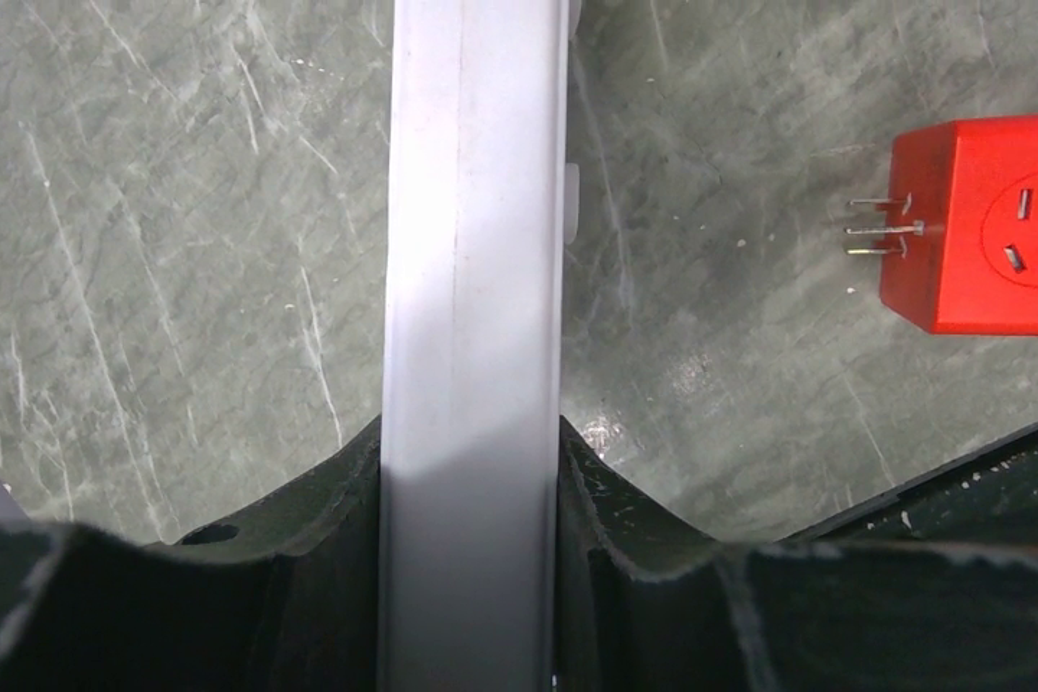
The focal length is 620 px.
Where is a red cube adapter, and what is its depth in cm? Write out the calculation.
Pixel: (998, 244)
Edges: (982, 120), (982, 333)
Size in pixels = 333 - 120 = 213 px
Physical size ≈ 5.8 cm
Depth = focal length · physical size / size in pixels = 620 · 5.8 / 213 = 16.9 cm
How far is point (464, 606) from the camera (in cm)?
10.1
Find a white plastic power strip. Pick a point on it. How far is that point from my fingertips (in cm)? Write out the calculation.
Where the fingertips would meet: at (480, 423), depth ≈ 14.9 cm
White plastic power strip: at (479, 180), depth ≈ 9.9 cm
Forward = object depth - fingertip depth = 9.9 - 14.9 = -5.0 cm
Right of the fingertips ≈ 0.2 cm
Down from the fingertips ≈ -4.4 cm
Straight-line distance = √(forward² + right² + down²) = √((-5.0)² + 0.2² + (-4.4)²) = 6.7 cm
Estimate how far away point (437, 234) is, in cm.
9.9
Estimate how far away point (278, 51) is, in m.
0.239
